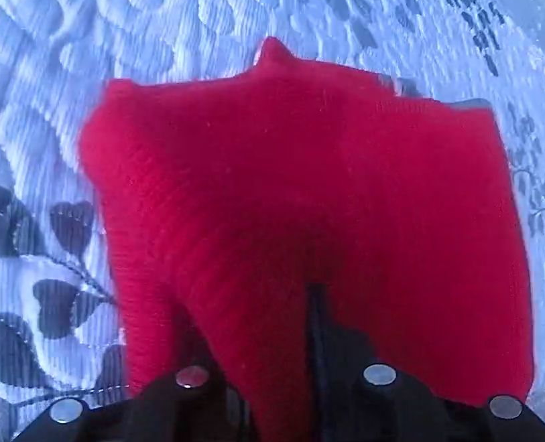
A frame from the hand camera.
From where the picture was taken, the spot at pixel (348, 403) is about 8 cm away.
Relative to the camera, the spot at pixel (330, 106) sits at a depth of 18 cm.
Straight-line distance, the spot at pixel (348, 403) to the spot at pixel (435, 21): 37 cm.
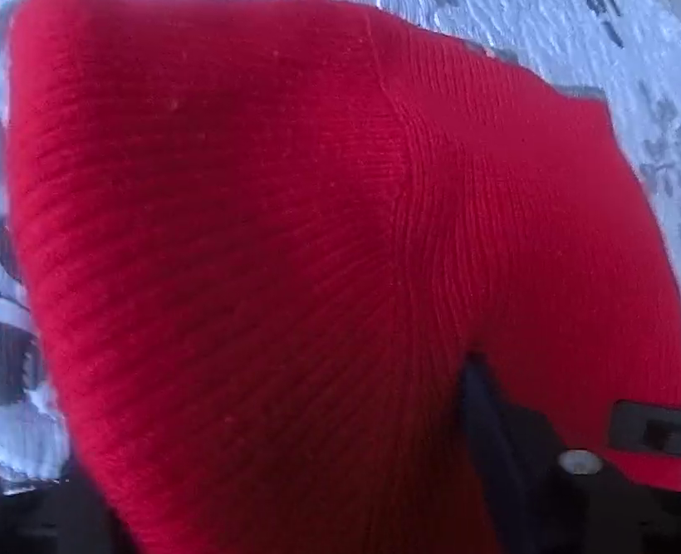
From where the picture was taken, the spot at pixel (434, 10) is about 21 cm away.
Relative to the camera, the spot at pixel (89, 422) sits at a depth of 7 cm.
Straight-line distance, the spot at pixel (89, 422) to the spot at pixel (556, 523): 7 cm.
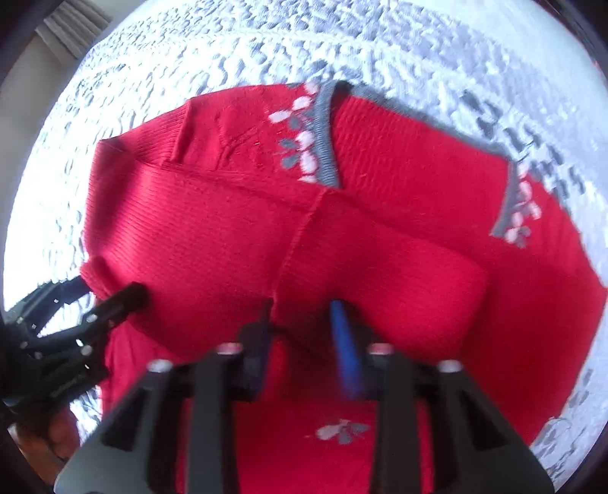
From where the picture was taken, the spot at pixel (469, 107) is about 13 cm away.
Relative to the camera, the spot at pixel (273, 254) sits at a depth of 12 cm.
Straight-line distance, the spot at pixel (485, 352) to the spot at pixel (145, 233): 24 cm.
